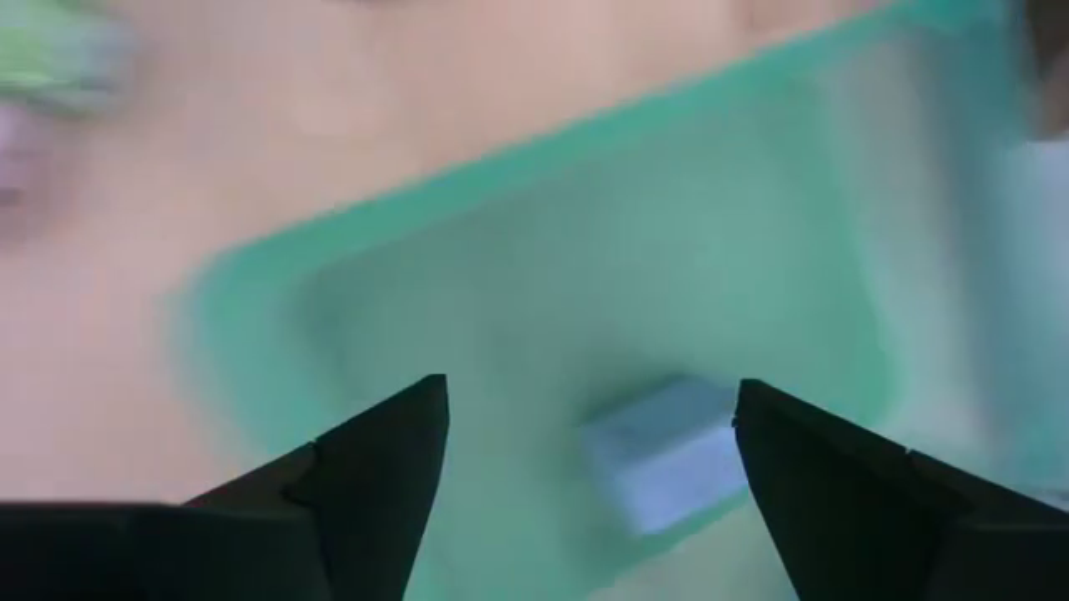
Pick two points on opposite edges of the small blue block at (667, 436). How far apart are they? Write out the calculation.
Physical size ≈ 5.3 cm
Edge pixels: (649, 391), (698, 513)
Size in the image = sqrt((698 - 649)^2 + (513 - 391)^2) = 131 px
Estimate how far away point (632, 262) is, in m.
0.22
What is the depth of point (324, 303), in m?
0.18
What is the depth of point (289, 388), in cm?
18.4
